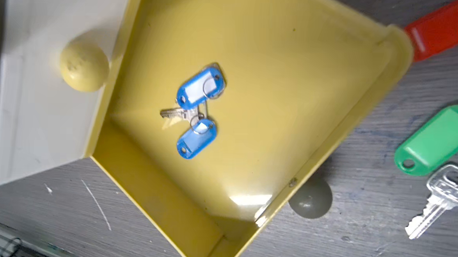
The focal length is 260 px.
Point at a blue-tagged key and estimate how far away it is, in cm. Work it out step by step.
Location: (206, 85)
Endpoints: (179, 105), (222, 74)
Apparent size = √((222 - 179)² + (105 - 74)²) = 53 px
True size ≈ 5.0 cm
Depth = focal length · true size / apparent size = 260 · 5.0 / 53 = 24.5 cm
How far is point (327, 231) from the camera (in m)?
0.211
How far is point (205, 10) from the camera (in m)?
0.226
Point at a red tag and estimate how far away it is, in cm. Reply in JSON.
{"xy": [445, 29], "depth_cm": 14.8}
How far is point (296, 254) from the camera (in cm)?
22.9
